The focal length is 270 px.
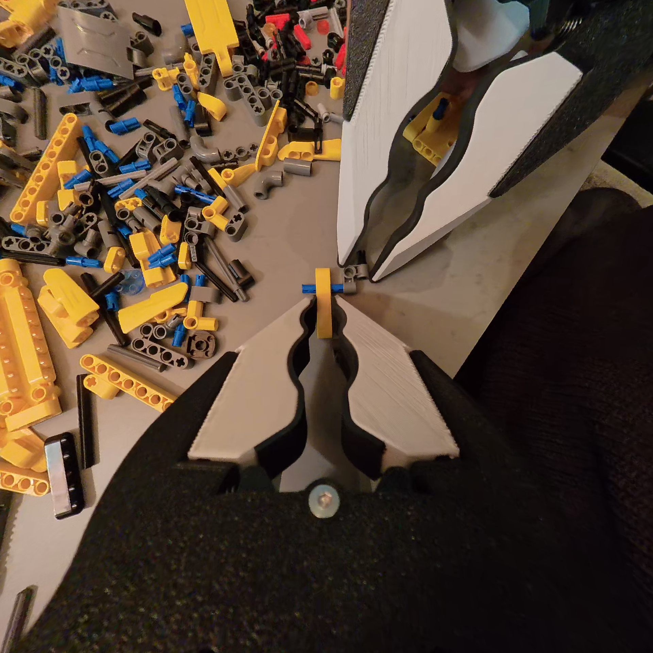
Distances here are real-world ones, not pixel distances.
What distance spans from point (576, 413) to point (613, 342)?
0.159ft

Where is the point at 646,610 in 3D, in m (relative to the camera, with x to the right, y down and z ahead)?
(0.133, 0.118, 0.114)

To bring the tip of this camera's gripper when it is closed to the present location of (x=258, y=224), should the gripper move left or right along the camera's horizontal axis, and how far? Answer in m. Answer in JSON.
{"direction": "left", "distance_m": 0.040}

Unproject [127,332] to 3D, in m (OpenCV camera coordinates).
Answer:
(-0.109, 0.003, 0.151)

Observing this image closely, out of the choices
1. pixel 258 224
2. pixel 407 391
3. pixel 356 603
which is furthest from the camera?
pixel 258 224

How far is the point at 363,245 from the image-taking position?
0.534 ft

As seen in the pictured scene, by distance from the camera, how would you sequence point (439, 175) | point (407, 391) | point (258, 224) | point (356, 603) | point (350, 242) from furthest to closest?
1. point (258, 224)
2. point (350, 242)
3. point (439, 175)
4. point (407, 391)
5. point (356, 603)

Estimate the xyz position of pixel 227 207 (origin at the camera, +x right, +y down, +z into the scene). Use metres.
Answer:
(-0.058, -0.069, 0.160)

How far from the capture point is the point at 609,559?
0.425 ft

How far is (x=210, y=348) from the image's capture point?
0.147 metres

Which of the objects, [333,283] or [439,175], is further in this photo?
[333,283]

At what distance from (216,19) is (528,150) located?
19.6 cm

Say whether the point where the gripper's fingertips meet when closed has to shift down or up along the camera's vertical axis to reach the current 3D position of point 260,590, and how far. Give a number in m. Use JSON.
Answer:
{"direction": "down", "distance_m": 0.054}

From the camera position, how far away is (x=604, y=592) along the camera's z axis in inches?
5.14

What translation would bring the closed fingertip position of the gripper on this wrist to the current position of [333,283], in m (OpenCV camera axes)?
(0.004, -0.010, 0.006)

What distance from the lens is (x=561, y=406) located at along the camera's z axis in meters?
0.168

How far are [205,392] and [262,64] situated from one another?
207 millimetres

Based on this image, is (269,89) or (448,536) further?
(269,89)

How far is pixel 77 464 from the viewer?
0.139m

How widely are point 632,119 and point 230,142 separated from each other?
39.7 cm

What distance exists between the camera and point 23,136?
166 millimetres

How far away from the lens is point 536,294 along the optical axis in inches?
8.68

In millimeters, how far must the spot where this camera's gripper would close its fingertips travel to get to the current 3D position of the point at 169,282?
89

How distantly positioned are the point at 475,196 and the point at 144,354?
17.4 cm

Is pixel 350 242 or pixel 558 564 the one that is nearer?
pixel 558 564

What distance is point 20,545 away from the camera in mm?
134

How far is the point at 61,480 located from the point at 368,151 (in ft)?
0.676
